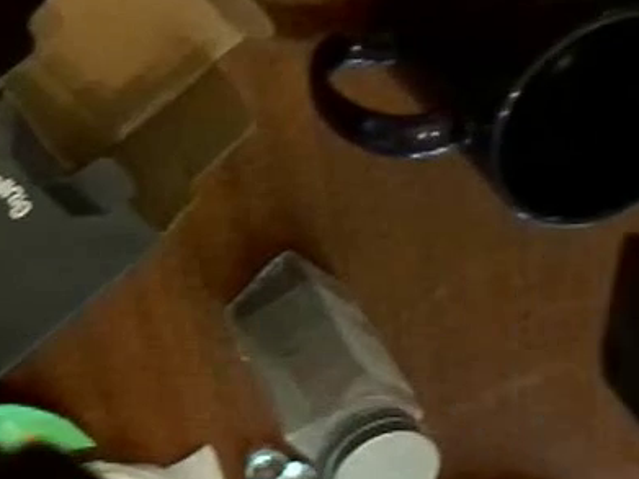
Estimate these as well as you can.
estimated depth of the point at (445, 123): 41.3 centimetres
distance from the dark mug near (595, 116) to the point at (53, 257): 20.1 centimetres
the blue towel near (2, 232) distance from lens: Blue towel not found
